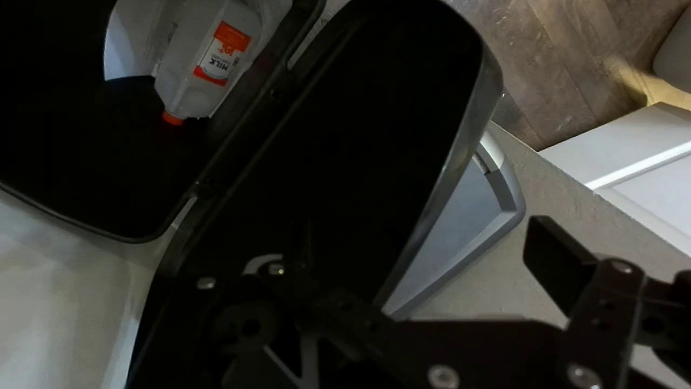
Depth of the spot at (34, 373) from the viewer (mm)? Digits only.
389
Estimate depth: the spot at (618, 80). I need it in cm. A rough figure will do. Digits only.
114
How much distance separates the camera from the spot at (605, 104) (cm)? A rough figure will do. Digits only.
117
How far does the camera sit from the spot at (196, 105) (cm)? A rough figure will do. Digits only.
72
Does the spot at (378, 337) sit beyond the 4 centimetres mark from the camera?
Yes.
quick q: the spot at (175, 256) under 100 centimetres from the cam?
Yes.
